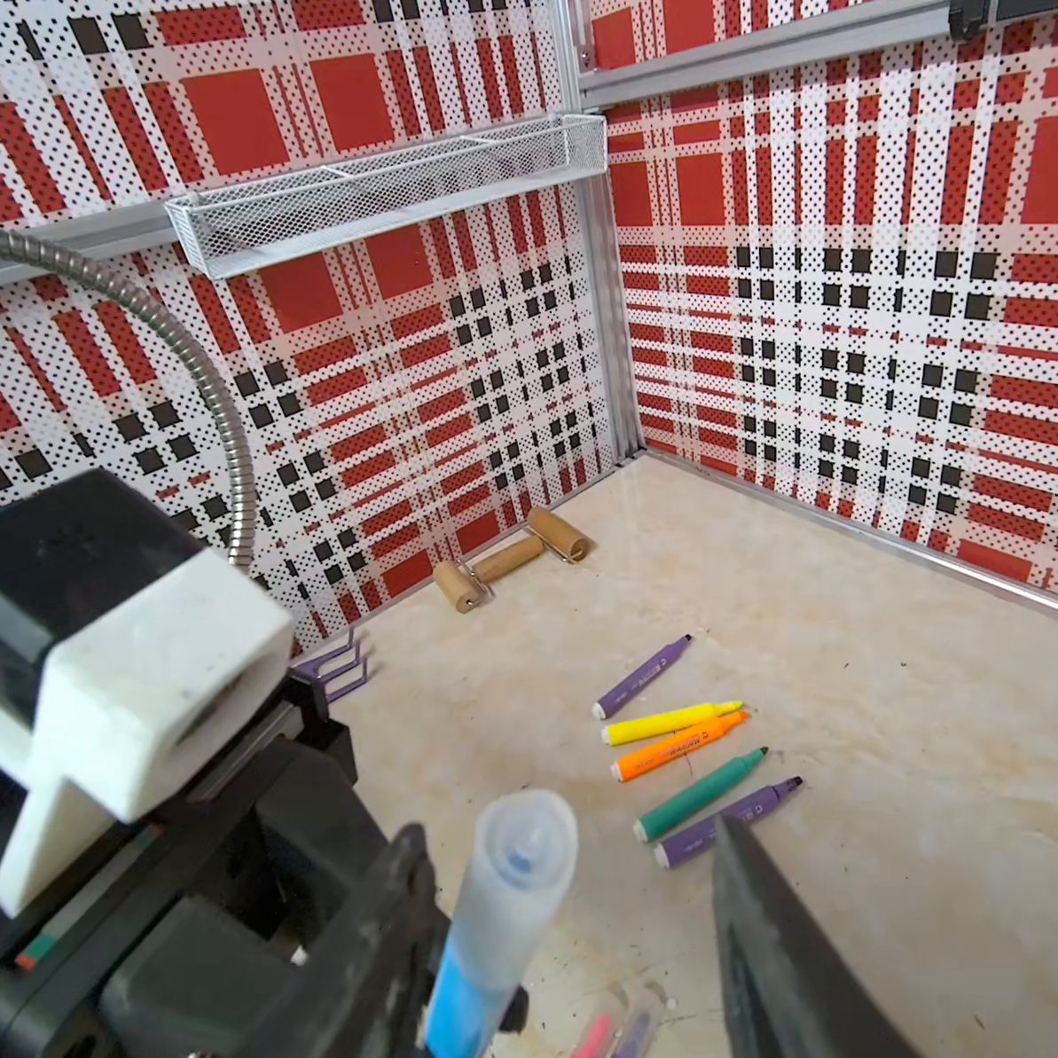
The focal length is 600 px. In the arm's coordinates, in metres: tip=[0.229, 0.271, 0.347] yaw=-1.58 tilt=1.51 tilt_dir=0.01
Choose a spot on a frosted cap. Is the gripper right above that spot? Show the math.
Frosted cap: pixel (523, 811)
Spot straight below the gripper: (577, 863)
Error right in the picture ≈ -0.006 m
Error up in the picture ≈ -0.001 m
Picture right, in the arm's axes = (cos(yaw), sin(yaw)) = (cos(-1.58), sin(-1.58)) = (-0.009, -1.000)
Picture up, in the arm's axes = (-sin(yaw), cos(yaw)) = (1.000, -0.009)
Move = error right × picture right + error up × picture up = -0.006 × (-0.009, -1.000) + (-0.001) × (1.000, -0.009) = (-0.001, 0.006) m
New position = tip + move = (0.229, 0.271) + (-0.001, 0.006) = (0.228, 0.277) m
Distance to move = √((-0.001)² + 0.006²) = 0.006 m
Lined up (within 0.02 m)? 0.006 < 0.02, so yes
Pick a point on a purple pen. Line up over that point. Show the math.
Purple pen: pixel (759, 803)
Spot straight below the gripper: (577, 863)
Error right in the picture ≈ 0.085 m
Error up in the picture ≈ 0.228 m
Picture right, in the arm's axes = (cos(yaw), sin(yaw)) = (cos(-1.58), sin(-1.58)) = (-0.009, -1.000)
Picture up, in the arm's axes = (-sin(yaw), cos(yaw)) = (1.000, -0.009)
Move = error right × picture right + error up × picture up = 0.085 × (-0.009, -1.000) + 0.228 × (1.000, -0.009) = (0.227, -0.087) m
New position = tip + move = (0.229, 0.271) + (0.227, -0.087) = (0.456, 0.184) m
Distance to move = √(0.227² + (-0.087)²) = 0.243 m
Lined up already (within 0.02 m)? 0.243 ≥ 0.02, so no
